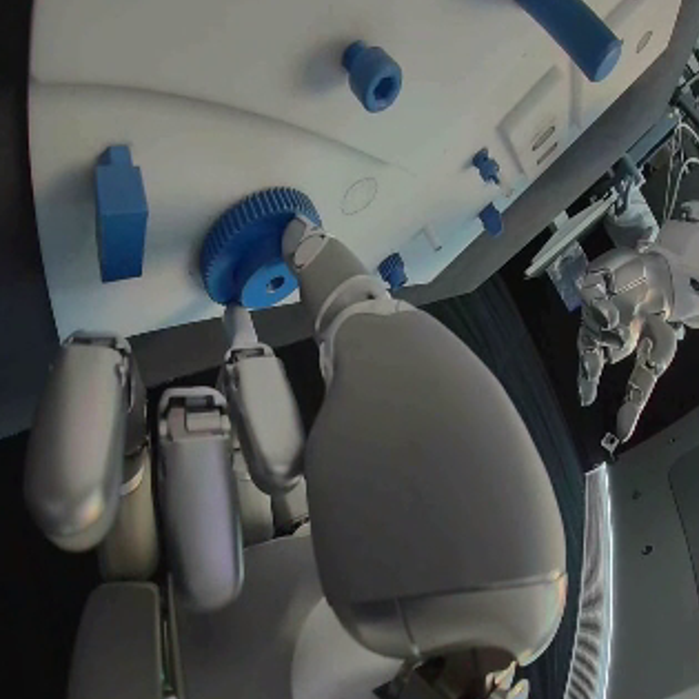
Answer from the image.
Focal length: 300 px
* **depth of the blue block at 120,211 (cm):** 5.7
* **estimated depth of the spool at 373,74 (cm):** 6.1
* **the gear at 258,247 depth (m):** 0.118
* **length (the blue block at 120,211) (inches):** 1.2
